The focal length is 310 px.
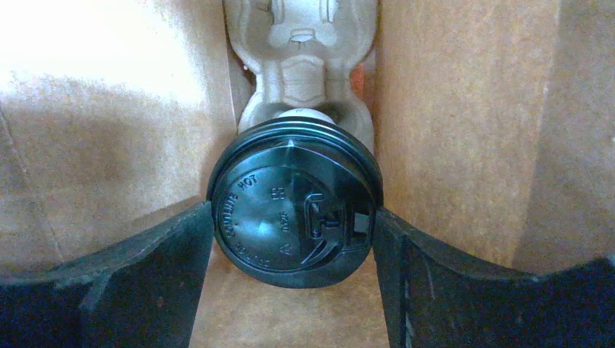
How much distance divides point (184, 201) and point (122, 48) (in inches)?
2.60

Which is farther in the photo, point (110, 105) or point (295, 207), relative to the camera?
point (295, 207)

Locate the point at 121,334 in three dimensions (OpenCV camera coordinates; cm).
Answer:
(-4.4, 3.9, 7.4)

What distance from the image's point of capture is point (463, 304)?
0.060 m

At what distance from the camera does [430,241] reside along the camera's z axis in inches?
3.75

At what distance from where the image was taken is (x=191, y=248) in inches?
4.61

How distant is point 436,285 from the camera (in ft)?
0.240

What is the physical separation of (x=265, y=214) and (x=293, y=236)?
17 millimetres

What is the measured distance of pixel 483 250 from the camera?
0.326 feet

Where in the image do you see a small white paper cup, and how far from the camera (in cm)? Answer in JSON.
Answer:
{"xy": [296, 206], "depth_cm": 13.9}

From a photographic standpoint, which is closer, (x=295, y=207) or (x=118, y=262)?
(x=118, y=262)

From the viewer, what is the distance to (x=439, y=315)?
7.2 centimetres

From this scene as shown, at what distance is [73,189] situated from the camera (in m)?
0.083

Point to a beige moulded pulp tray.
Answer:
(301,43)

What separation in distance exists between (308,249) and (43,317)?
0.104 metres

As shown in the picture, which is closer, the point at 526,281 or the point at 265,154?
the point at 526,281

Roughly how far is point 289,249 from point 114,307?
0.279ft

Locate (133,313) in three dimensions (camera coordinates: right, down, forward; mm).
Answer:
(-44, 36, 79)

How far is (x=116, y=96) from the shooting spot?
0.094m
